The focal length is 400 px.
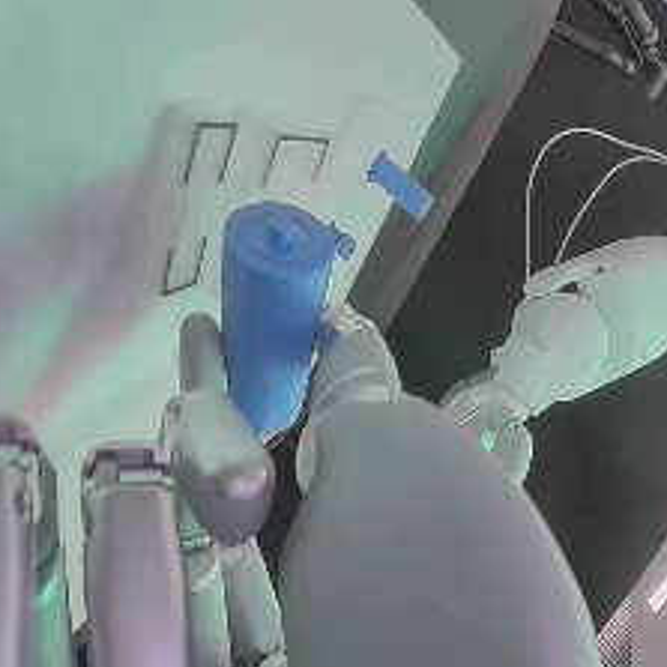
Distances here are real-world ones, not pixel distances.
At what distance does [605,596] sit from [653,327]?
0.948 metres

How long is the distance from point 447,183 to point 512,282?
0.901 ft

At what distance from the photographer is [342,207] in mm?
266

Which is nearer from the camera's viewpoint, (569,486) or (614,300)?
(614,300)

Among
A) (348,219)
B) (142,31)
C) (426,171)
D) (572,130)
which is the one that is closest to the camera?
(142,31)

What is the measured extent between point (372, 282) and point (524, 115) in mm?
419

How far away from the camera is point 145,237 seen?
13.1cm

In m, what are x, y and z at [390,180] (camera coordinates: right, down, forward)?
(0.036, -0.078, 0.255)

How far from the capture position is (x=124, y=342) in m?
0.150

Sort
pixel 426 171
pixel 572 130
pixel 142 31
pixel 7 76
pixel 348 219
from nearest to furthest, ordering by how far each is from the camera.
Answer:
pixel 7 76, pixel 142 31, pixel 348 219, pixel 426 171, pixel 572 130

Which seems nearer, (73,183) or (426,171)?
(73,183)

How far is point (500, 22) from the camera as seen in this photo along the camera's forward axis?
1.121 ft

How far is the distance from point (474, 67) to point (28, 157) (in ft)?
1.229

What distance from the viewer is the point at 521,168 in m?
0.672

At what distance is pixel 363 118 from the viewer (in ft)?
0.739

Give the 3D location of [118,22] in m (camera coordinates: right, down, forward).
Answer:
(-0.051, -0.065, 0.084)

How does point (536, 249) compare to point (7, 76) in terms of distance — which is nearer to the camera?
point (7, 76)

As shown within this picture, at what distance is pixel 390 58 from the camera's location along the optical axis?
0.698ft

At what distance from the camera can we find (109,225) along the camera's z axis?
4.55 inches

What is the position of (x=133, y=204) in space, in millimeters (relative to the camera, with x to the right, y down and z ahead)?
(-63, -35, 120)

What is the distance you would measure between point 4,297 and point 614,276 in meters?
0.451

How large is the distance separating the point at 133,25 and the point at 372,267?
0.367m

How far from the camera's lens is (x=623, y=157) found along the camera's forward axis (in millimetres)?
592
